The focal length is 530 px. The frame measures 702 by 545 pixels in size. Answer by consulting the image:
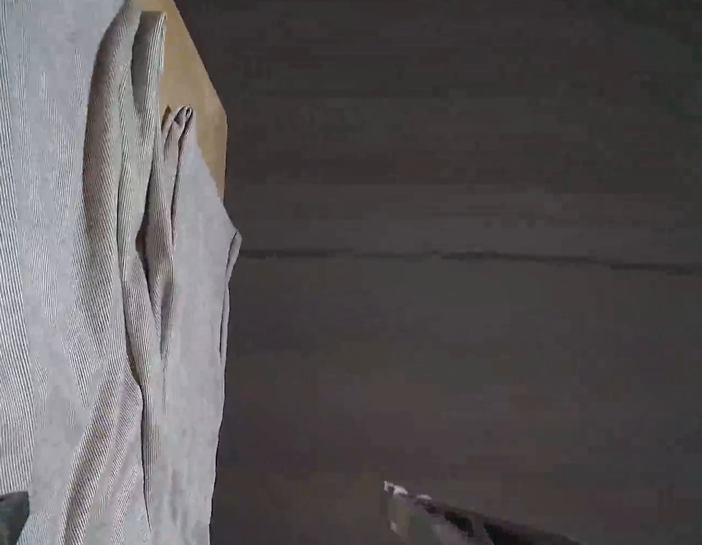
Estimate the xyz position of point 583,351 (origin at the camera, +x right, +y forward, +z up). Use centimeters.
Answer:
(48.9, 116.1, -15.6)

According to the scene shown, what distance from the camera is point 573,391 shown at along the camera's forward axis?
3.758ft

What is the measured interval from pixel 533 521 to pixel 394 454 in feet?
1.050

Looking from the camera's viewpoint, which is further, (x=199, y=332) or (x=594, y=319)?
(x=594, y=319)

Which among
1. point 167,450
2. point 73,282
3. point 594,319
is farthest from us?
point 594,319

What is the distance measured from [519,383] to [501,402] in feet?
0.177

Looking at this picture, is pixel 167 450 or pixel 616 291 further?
pixel 616 291

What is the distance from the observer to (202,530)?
49.0 cm

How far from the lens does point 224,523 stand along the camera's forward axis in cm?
104.8

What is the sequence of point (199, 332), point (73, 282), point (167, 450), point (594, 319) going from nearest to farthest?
point (73, 282)
point (167, 450)
point (199, 332)
point (594, 319)

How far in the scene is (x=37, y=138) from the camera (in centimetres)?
22.6

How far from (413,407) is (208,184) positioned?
73.9 centimetres

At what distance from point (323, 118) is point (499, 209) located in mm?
416

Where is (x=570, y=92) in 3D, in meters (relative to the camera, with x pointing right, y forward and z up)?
(0.476, 1.228, 0.389)

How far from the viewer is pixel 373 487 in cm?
108.0

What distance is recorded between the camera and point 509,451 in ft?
3.652

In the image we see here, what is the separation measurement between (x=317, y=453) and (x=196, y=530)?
2.102 feet

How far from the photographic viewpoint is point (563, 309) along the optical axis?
1171 millimetres

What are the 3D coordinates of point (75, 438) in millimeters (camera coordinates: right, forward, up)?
(-143, 250, -86)

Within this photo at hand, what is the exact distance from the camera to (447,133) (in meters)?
1.203

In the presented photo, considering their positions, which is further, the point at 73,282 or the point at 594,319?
the point at 594,319

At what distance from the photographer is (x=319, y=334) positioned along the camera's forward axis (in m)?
1.134

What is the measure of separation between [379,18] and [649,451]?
3.573 feet
